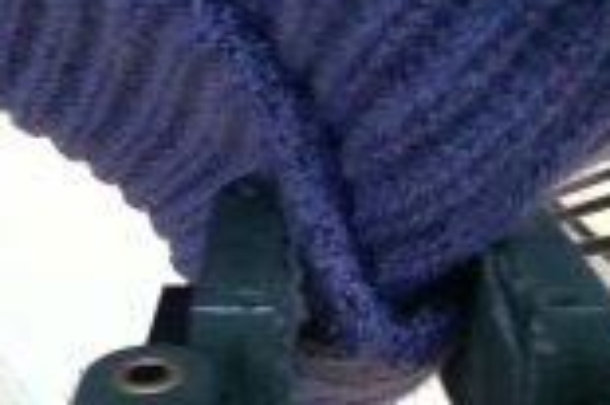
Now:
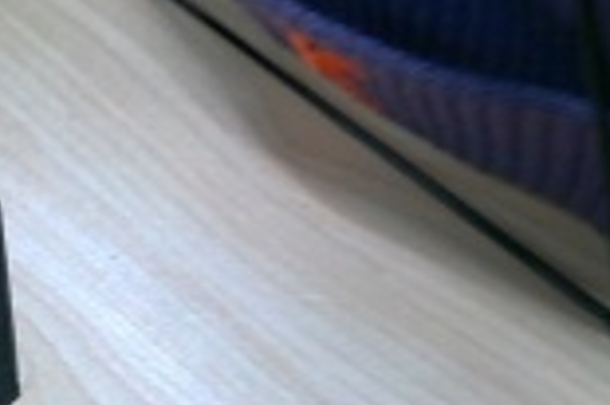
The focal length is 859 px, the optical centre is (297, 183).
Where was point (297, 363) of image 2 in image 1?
out of view
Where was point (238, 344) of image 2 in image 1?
out of view
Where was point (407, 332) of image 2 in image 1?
out of view
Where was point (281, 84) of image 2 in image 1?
out of view
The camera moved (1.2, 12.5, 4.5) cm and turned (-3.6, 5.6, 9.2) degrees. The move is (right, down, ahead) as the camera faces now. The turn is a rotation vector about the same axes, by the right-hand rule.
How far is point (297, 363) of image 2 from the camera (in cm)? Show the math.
Same point in image 1: out of view, so can't triangulate
Depth by eye ~ 20.3 cm
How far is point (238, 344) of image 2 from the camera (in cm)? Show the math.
Same point in image 1: out of view, so can't triangulate
Depth by eye ~ 20.6 cm
